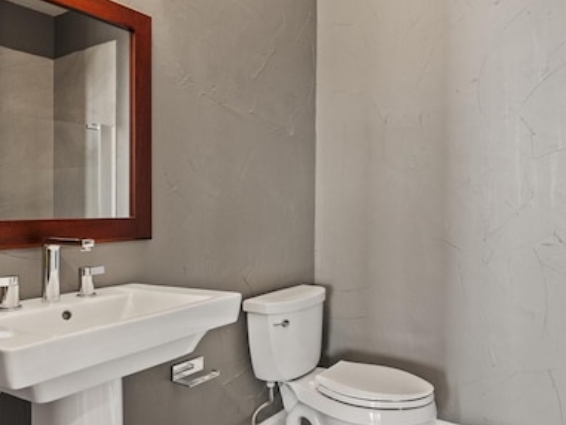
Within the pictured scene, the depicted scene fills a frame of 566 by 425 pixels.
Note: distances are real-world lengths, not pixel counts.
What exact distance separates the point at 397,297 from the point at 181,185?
1.08 meters

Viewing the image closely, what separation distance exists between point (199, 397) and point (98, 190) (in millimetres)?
837

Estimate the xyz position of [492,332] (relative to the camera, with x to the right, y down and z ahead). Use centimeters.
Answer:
(85, 48, 202)

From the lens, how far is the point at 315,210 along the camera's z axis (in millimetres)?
2489

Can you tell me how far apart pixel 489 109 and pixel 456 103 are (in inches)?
5.4

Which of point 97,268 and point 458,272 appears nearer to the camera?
point 97,268

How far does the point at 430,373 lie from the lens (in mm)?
2170

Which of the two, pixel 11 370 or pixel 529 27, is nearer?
pixel 11 370

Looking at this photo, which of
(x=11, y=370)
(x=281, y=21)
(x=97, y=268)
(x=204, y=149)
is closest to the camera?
(x=11, y=370)

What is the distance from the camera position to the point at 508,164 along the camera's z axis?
1976 millimetres

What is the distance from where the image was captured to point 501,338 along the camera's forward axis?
2.00m

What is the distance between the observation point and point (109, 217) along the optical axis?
1.57 metres

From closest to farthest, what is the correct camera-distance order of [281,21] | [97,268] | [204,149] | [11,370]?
1. [11,370]
2. [97,268]
3. [204,149]
4. [281,21]

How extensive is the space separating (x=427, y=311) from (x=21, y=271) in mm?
1553

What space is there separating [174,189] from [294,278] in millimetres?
819

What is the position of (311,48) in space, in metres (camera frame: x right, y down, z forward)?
(0.14, -0.78, 2.44)

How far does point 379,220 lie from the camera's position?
90.5 inches

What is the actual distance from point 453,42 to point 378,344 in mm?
1353

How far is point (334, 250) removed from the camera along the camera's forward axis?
7.96 ft

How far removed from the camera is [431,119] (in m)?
2.15

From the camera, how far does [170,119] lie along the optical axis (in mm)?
1744

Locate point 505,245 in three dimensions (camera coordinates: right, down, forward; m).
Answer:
(0.89, 0.13, 1.99)

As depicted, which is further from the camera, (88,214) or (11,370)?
(88,214)
